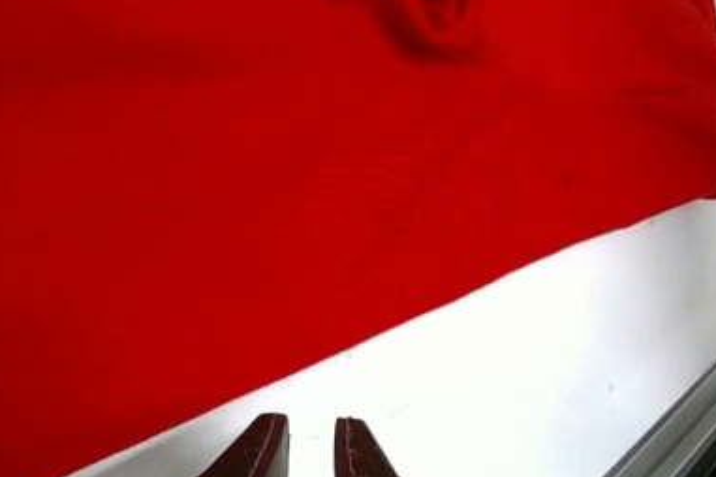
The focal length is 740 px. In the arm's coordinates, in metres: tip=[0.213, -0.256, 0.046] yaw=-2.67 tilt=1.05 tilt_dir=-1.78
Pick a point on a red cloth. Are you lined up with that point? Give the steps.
Red cloth: pixel (106, 156)
Going straight down, the gripper lands at: (208, 408)
Error right in the picture ≈ -0.024 m
Error up in the picture ≈ 0.056 m
Picture right, in the arm's axes = (cos(yaw), sin(yaw)) = (cos(-2.67), sin(-2.67)) = (-0.891, -0.454)
Picture up, in the arm's axes = (-sin(yaw), cos(yaw)) = (0.454, -0.891)
Move = error right × picture right + error up × picture up = -0.024 × (-0.891, -0.454) + 0.056 × (0.454, -0.891) = (0.047, -0.039) m
New position = tip + move = (0.213, -0.256) + (0.047, -0.039) = (0.260, -0.295) m
Length of the move = √(0.047² + (-0.039)²) = 0.061 m
Lined up (within 0.02 m)? 0.061 ≥ 0.02, so no
